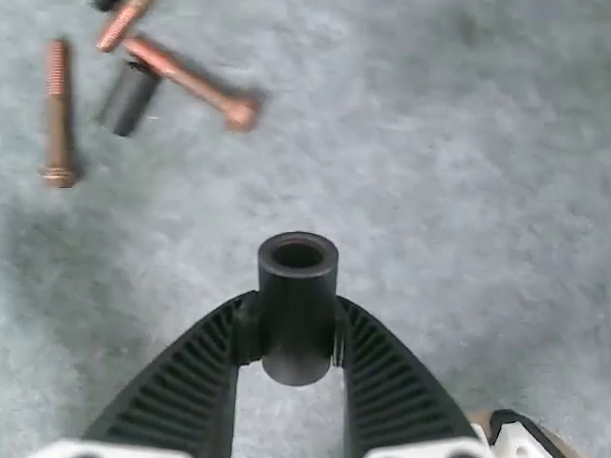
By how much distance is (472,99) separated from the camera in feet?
0.73

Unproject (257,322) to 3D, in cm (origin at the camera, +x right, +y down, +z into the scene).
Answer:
(-1.2, 2.3, 11.6)

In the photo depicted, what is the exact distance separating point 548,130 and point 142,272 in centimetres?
22.7

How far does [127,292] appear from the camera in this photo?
27.3 cm

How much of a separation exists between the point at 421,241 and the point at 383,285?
0.03 meters

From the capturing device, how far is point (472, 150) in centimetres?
22.7

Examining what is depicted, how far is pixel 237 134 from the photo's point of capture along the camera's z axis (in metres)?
0.24

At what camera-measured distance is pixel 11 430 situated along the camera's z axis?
306 mm

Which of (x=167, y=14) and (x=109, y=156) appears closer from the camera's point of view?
(x=167, y=14)

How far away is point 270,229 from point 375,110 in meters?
0.08

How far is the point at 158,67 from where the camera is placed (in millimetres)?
232

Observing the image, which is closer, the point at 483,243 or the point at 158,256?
the point at 483,243

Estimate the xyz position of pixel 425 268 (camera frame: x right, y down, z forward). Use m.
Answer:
(0.064, 0.021, 0.243)

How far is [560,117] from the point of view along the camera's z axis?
0.713ft

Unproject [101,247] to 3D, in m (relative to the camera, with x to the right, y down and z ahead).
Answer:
(-0.116, 0.011, 0.269)

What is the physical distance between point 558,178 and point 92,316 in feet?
0.88

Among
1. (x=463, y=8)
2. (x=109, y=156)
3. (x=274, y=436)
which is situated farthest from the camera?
(x=274, y=436)

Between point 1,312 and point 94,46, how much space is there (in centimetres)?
16.9

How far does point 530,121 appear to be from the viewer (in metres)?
0.22

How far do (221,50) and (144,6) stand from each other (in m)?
0.04

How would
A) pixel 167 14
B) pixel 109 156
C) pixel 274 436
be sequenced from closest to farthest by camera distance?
1. pixel 167 14
2. pixel 109 156
3. pixel 274 436

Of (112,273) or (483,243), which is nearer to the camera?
(483,243)

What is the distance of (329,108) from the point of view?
23.3 cm
